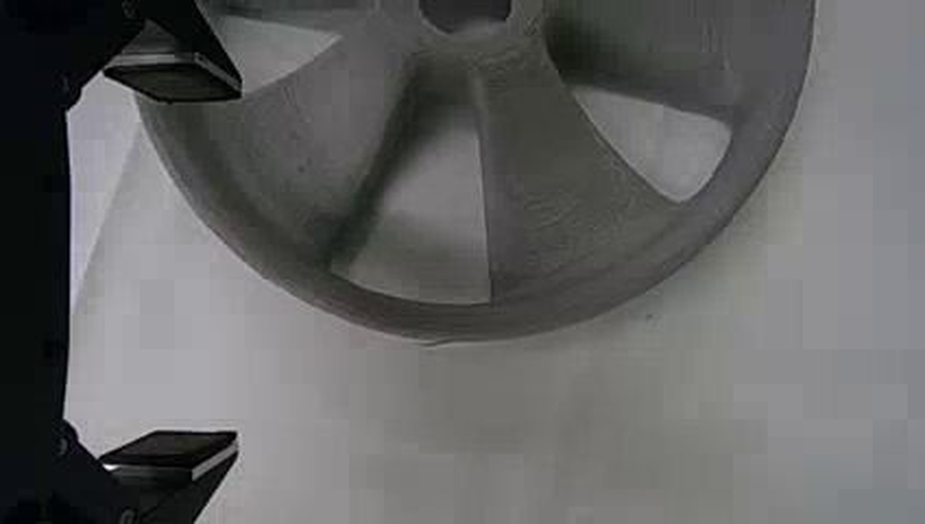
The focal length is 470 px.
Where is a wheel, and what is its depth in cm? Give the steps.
Position in the image: (273, 156)
Opposite edges: (171, 170), (764, 170)
Span in the image = 764 - 171 = 593 px
Actual span ~ 24.3 cm
Distance = focal length * actual span / span in the image = 470 * 24.3 / 593 = 19.3 cm
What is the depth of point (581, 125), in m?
0.210
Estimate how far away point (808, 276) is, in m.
0.232
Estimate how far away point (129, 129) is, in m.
0.247
